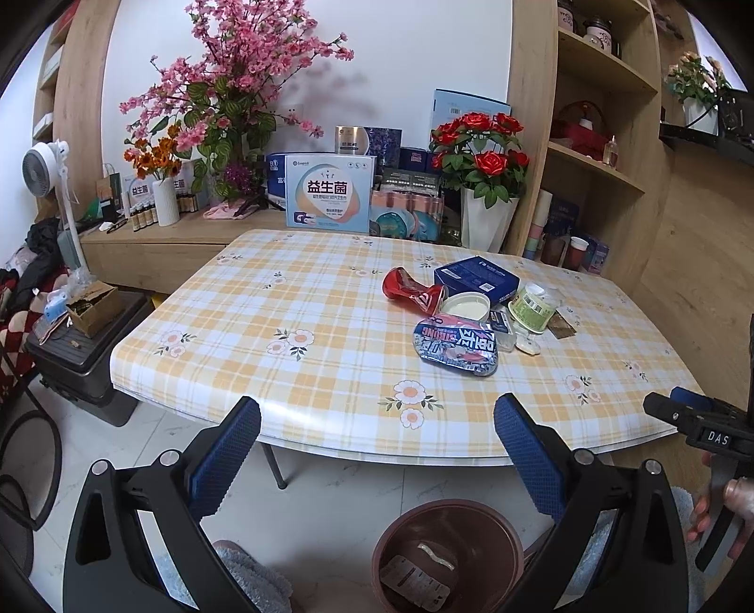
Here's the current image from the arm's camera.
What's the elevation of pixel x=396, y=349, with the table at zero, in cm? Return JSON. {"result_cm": 0.0}
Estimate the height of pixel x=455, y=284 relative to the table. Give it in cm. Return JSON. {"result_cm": 3.4}
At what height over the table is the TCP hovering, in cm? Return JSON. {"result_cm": 17.0}
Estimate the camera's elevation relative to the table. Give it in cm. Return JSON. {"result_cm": 27.3}
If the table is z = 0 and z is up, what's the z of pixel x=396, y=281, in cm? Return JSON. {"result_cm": 5.2}
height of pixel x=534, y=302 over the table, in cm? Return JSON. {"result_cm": 5.8}
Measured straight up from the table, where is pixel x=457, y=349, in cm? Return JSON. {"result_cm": 2.1}
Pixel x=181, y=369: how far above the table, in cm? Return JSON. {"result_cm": 0.0}
